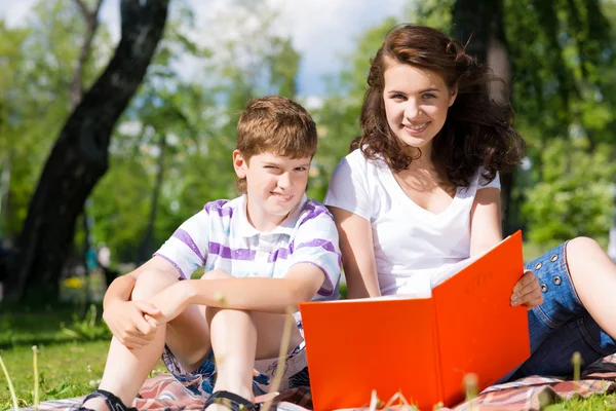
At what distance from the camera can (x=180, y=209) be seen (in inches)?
1650

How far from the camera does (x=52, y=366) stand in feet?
13.8

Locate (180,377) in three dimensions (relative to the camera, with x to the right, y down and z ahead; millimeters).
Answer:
(-459, 617, 2729)

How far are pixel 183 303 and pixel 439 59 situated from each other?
1.35 m

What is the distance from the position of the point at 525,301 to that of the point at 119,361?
1.35 meters

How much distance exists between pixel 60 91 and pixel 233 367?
20.8 metres

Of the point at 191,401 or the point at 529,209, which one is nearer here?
the point at 191,401

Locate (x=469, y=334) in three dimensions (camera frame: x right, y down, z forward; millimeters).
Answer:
(497, 396, 2336)

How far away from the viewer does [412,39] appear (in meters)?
2.87

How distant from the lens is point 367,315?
2.21 metres

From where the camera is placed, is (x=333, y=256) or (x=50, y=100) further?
(x=50, y=100)

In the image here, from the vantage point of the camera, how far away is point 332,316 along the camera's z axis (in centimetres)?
222

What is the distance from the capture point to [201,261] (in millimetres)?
2785

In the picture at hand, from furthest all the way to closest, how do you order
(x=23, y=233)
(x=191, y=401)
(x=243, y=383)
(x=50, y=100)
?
(x=50, y=100), (x=23, y=233), (x=191, y=401), (x=243, y=383)

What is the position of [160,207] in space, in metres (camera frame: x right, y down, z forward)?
(-8.23, 0.09, 42.44)

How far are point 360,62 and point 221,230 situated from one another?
25437mm

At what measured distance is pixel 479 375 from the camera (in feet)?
8.17

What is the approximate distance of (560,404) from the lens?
7.86ft

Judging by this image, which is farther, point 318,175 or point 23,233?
point 318,175

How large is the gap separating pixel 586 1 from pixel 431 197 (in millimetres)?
6299

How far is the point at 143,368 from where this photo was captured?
7.80ft

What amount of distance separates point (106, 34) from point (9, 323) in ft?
51.7

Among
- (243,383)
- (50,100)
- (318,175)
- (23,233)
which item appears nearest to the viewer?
(243,383)
